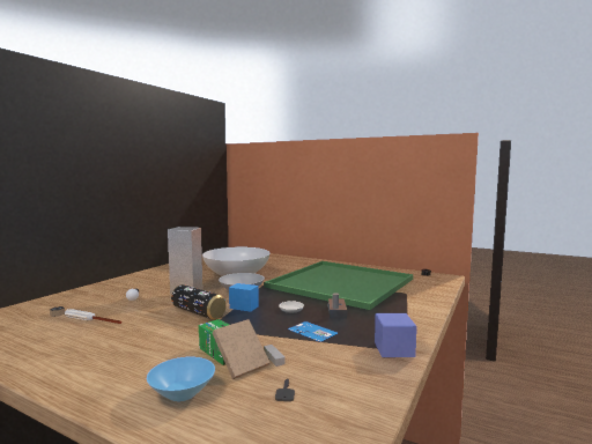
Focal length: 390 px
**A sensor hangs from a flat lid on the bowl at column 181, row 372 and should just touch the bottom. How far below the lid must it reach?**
2.6 cm.

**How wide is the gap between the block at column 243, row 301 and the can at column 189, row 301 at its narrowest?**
3.5 cm.

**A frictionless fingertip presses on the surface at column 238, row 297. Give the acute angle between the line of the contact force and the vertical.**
90 degrees.

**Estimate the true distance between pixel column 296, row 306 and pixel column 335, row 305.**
10.5 cm.

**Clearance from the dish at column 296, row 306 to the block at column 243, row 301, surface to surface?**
5.3 cm.

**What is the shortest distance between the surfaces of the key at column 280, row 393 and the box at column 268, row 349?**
4.6 cm.

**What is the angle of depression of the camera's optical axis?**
7 degrees.

